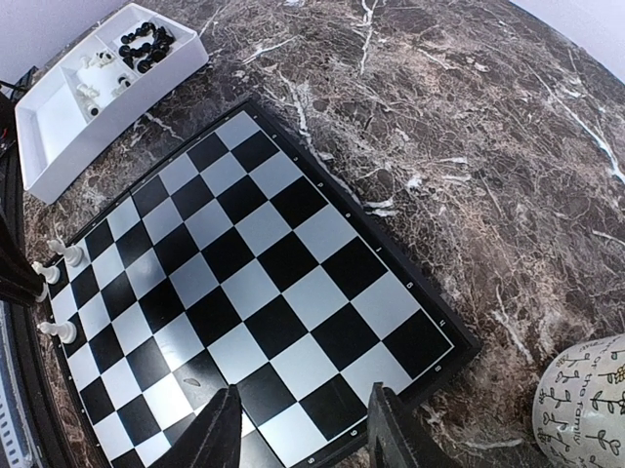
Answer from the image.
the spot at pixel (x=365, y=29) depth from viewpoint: 32.8 centimetres
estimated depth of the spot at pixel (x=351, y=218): 22.6 centimetres
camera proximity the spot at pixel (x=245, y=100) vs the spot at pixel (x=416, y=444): the spot at pixel (x=416, y=444)
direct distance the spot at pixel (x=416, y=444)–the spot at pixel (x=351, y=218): 17.5 centimetres
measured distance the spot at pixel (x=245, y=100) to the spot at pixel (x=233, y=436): 27.9 centimetres
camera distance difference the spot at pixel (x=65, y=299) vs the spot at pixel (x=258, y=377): 5.1 centimetres
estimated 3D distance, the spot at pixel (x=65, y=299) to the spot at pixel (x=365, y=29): 41.8 centimetres
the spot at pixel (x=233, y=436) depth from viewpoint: 8.3 centimetres
